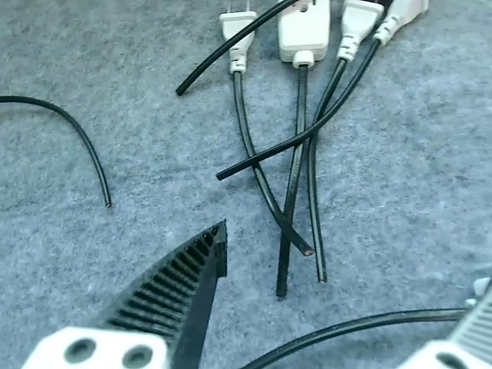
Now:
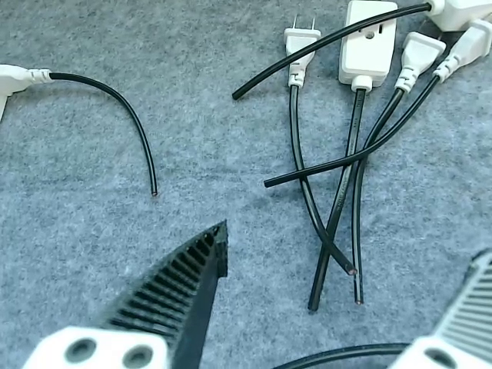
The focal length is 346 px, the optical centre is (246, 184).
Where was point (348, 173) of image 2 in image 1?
[300, 152]
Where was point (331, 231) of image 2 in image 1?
[289, 214]
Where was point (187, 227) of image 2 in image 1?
[146, 234]
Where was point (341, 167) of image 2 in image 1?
[292, 148]
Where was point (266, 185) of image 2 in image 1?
[219, 178]
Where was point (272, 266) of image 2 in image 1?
[236, 258]
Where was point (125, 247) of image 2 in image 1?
[87, 264]
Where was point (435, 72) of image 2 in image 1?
[375, 36]
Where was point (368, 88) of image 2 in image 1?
[310, 63]
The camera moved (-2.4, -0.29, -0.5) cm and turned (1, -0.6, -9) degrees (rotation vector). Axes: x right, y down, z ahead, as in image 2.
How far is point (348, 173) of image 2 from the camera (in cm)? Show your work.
In image 1: (300, 152)
Lens distortion: small
Corrected for the turn = (300, 152) rotated by (-1, 0.6, 9) degrees = (308, 167)
Shift in x = 308 - 348 = -40 px
Pixels from centre = 308 - 246 = 62 px
Depth = (focal length × move right - pixels from centre × move ahead) / shift = (346 × (-2.4) - 62 × (-0.5)) / (-40) = (-830.4 - (-31)) / (-40) = -799.4 / (-40) = 20.0 cm
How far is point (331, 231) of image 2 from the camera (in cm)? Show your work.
In image 1: (289, 214)
Lens distortion: small
Corrected for the turn = (289, 214) rotated by (-1, 0.6, 9) degrees = (287, 227)
Shift in x = 287 - 331 = -44 px
Pixels from centre = 287 - 246 = 41 px
Depth = (focal length × move right - pixels from centre × move ahead) / shift = (346 × (-2.4) - 41 × (-0.5)) / (-44) = (-830.4 - (-20.5)) / (-44) = -809.9 / (-44) = 18.4 cm
